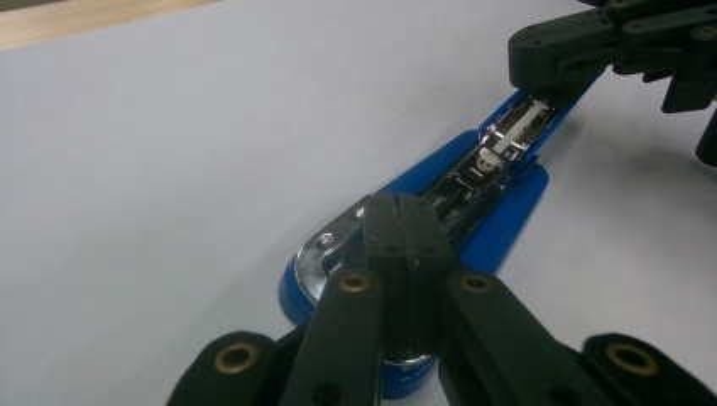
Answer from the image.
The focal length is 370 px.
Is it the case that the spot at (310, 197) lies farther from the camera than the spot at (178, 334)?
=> Yes
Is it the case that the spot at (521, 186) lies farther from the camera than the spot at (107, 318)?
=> Yes
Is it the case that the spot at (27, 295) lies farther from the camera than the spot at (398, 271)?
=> Yes
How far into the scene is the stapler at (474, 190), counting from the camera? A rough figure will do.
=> 0.13 m
